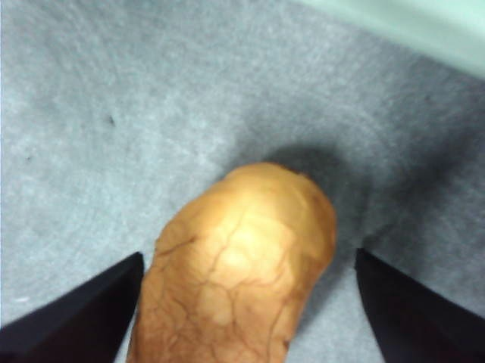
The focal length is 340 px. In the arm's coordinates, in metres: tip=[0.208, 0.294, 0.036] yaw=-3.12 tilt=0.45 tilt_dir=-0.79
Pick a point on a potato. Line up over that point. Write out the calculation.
Potato: at (241, 256)
Where the gripper would land: (251, 262)
Error right in the picture ≈ 0.007 m (as if seen from straight overhead; perspective puts the point's pixel left of the landing spot)
Error up in the picture ≈ 0.013 m
Picture right, in the arm's axes = (cos(yaw), sin(yaw)) = (cos(-3.12), sin(-3.12)) = (-1.000, -0.022)
Picture up, in the arm's axes = (-sin(yaw), cos(yaw)) = (0.022, -1.000)
Move = error right · picture right + error up · picture up = 0.007 · (-1.000, -0.022) + 0.013 · (0.022, -1.000) = (-0.007, -0.013) m
Target = tip + move = (0.208, 0.294) + (-0.007, -0.013) = (0.201, 0.281) m
Distance to move = √((-0.007)² + (-0.013)²) = 0.015 m
Lined up before the move (within 0.02 m)? 0.015 < 0.02, so yes
